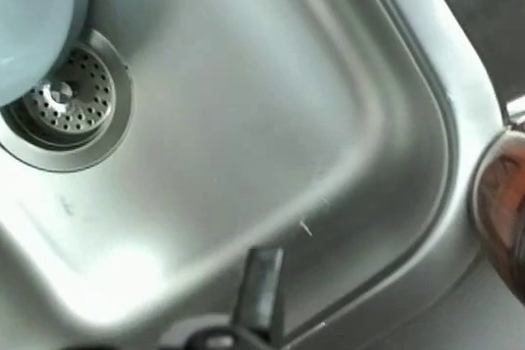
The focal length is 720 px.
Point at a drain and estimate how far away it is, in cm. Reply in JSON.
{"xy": [61, 127], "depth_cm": 52.1}
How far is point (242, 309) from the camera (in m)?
0.129
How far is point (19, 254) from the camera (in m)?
0.541
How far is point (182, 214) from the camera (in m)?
0.530
